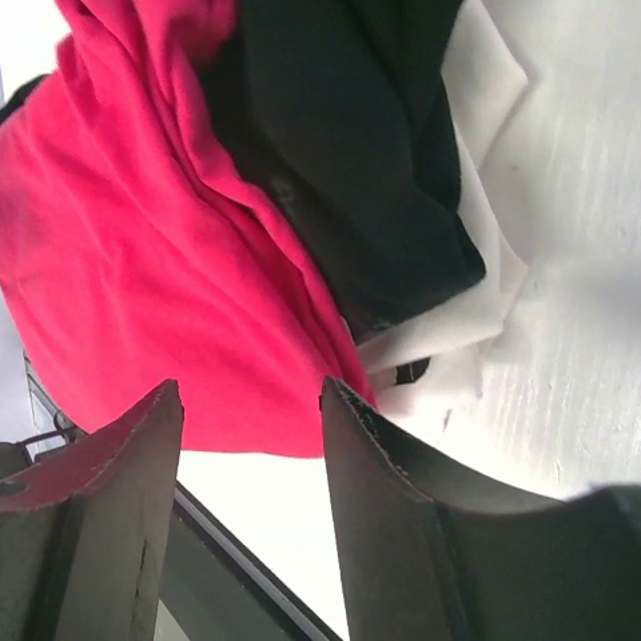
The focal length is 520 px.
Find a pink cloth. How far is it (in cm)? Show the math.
Location: (146, 267)
Edges: (68, 38), (214, 450)
Apparent size = sqrt((214 - 68)**2 + (450 - 38)**2) = 437 px
Physical size ~ 18.0 cm
Depth = focal length * physical size / apparent size = 520 * 18.0 / 437 = 21.4 cm
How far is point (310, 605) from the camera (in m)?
0.328
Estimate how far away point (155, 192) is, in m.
0.175
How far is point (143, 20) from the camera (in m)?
0.155
